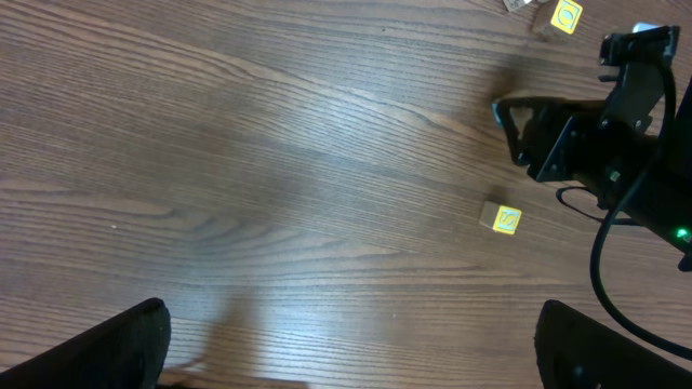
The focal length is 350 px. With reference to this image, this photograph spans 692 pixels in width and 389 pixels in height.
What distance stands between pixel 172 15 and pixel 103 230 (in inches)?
8.70

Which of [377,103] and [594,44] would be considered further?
[594,44]

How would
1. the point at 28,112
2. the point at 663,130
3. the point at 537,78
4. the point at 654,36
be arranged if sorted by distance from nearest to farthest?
1. the point at 663,130
2. the point at 654,36
3. the point at 28,112
4. the point at 537,78

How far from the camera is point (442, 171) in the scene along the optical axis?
406 millimetres

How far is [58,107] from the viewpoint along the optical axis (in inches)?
12.71

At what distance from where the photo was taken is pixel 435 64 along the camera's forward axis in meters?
0.381

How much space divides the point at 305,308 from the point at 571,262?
0.354 metres

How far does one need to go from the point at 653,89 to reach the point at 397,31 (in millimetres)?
229

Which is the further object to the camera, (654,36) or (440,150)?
(440,150)

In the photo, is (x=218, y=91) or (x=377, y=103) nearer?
(x=218, y=91)

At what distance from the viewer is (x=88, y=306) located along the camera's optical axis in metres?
0.360

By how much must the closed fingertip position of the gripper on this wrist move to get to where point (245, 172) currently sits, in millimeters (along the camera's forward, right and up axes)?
(270, -105, 58)

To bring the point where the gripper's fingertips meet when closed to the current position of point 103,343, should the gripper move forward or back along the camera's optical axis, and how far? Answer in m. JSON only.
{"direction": "back", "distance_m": 0.025}

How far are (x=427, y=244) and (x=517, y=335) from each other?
19.3 centimetres

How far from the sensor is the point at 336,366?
0.428 meters

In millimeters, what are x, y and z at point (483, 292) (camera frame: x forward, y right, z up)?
(448, 174, -124)

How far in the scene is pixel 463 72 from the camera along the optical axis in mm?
389

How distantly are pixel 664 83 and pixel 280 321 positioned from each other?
1.353ft

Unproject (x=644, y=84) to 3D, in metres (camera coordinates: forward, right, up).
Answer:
(0.272, 0.233, 0.087)

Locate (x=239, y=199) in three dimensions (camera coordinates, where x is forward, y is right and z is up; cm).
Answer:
(36.9, -11.4, -0.4)

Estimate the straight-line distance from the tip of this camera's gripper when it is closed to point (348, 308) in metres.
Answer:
0.337

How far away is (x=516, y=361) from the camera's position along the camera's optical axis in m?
0.478

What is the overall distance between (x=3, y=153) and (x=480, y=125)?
48.0 cm

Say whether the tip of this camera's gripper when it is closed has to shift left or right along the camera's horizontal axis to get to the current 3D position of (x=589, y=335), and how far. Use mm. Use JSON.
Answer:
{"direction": "right", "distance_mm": 52}

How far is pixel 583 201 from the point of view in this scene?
0.450 metres

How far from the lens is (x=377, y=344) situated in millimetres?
433

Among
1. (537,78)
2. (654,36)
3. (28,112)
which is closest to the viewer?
(654,36)
